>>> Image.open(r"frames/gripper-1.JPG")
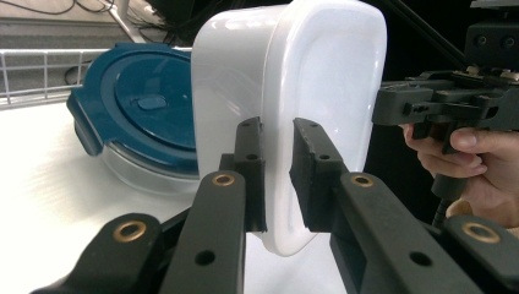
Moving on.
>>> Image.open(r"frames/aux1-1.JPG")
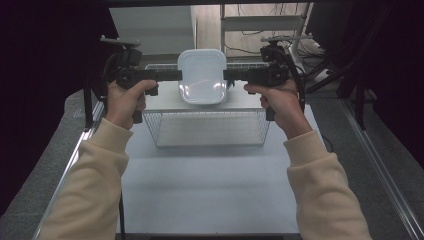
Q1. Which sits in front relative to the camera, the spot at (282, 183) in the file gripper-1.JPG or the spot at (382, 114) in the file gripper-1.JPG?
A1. The spot at (282, 183) in the file gripper-1.JPG.

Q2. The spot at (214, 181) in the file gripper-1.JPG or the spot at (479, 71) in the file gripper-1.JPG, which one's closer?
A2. The spot at (214, 181) in the file gripper-1.JPG.

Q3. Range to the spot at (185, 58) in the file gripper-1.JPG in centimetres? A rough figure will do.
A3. 26 centimeters.

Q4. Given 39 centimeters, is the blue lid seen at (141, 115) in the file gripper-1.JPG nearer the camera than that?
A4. Yes.

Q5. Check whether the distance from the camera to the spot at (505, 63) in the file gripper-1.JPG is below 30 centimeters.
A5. Yes.

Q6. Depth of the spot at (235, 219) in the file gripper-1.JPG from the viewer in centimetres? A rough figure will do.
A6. 6 centimeters.

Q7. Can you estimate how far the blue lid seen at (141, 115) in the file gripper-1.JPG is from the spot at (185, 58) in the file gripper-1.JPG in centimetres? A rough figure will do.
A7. 10 centimeters.

